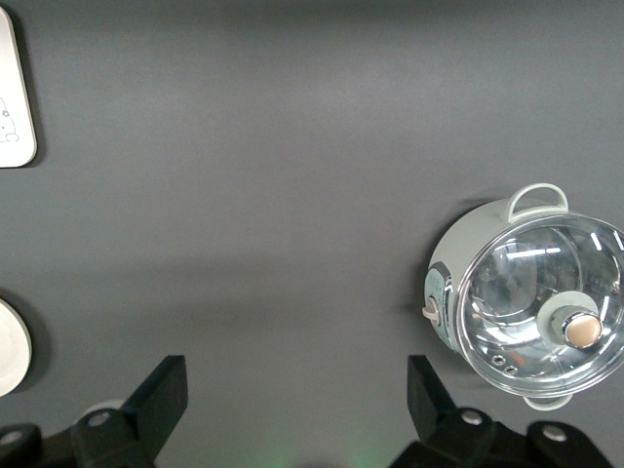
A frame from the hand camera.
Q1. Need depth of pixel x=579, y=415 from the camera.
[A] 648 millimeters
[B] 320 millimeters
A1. A

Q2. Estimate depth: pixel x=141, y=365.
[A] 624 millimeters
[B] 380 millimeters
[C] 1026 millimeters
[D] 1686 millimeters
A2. A

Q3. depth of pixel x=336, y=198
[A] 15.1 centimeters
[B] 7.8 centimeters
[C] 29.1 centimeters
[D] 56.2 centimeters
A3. D

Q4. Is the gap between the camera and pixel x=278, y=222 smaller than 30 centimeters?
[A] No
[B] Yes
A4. A

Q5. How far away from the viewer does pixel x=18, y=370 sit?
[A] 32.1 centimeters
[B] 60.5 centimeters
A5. B

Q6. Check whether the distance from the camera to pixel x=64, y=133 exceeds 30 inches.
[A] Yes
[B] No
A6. B

